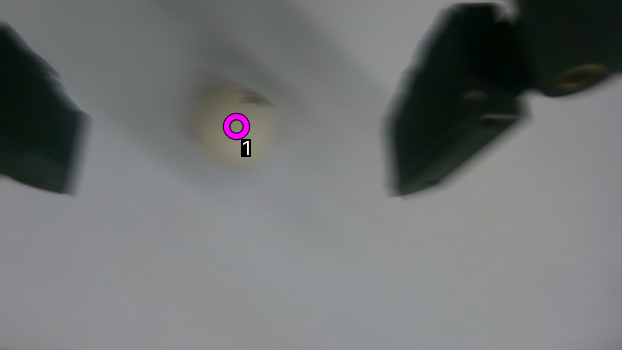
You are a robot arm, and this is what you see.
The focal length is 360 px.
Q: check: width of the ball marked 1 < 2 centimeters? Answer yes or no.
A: No
